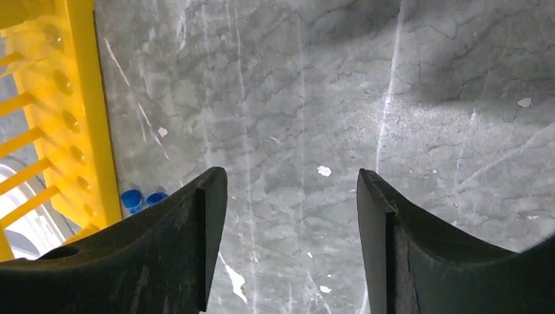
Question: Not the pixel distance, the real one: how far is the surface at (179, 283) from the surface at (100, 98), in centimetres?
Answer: 20.0

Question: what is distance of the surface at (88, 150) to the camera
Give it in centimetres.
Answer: 29.6

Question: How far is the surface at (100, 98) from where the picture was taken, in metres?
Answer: 0.273

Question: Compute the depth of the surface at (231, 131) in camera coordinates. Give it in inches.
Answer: 9.0

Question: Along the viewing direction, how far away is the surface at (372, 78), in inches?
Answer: 6.5

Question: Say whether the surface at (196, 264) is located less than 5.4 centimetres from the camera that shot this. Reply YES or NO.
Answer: NO

